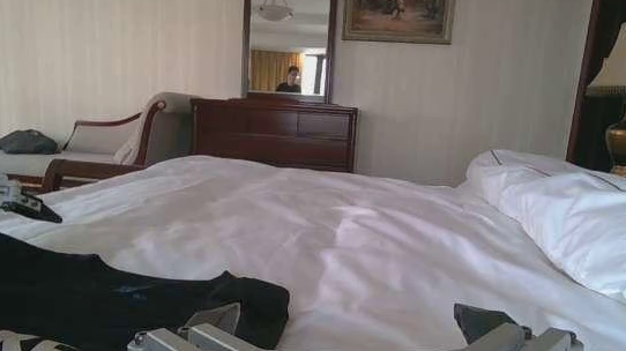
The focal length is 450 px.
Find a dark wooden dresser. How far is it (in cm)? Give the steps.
Pixel: (281, 133)
Edges: (195, 125), (354, 139)
Apparent size = √((354 − 195)² + (139 − 125)²) = 160 px
True size ≈ 112.1 cm
Depth = focal length × true size ÷ apparent size = 450 × 112.1 ÷ 160 = 315.3 cm
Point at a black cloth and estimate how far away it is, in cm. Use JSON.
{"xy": [29, 141], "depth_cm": 332.5}
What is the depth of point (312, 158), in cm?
312.3
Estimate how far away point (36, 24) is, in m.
3.644
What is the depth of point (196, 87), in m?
3.595
